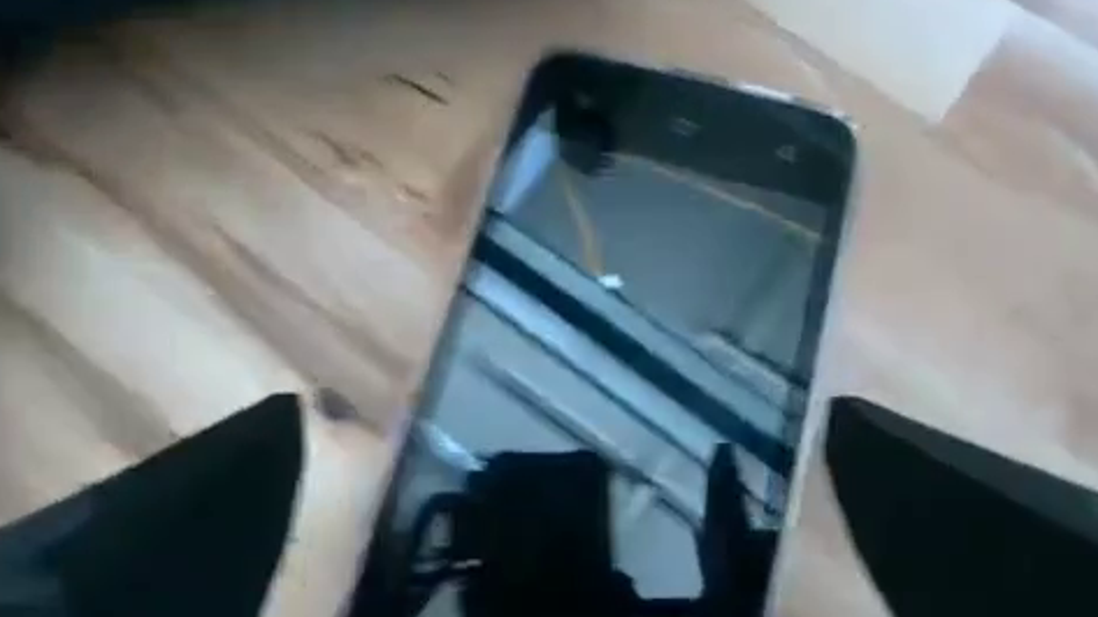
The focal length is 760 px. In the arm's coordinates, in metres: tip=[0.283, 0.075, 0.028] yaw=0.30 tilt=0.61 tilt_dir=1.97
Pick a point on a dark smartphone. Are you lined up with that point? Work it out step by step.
Dark smartphone: at (644, 351)
Going straight down, the gripper lands at: (567, 452)
Error right in the picture ≈ 0.016 m
Error up in the picture ≈ 0.021 m
Picture right, in the arm's axes = (cos(yaw), sin(yaw)) = (cos(0.30), sin(0.30)) = (0.955, 0.296)
Picture up, in the arm's axes = (-sin(yaw), cos(yaw)) = (-0.296, 0.955)
Move = error right × picture right + error up × picture up = 0.016 × (0.955, 0.296) + 0.021 × (-0.296, 0.955) = (0.009, 0.025) m
Target = tip + move = (0.283, 0.075) + (0.009, 0.025) = (0.292, 0.100) m
Distance to move = √(0.009² + 0.025²) = 0.027 m
Lined up (within 0.02 m)? 0.027 ≥ 0.02, so no
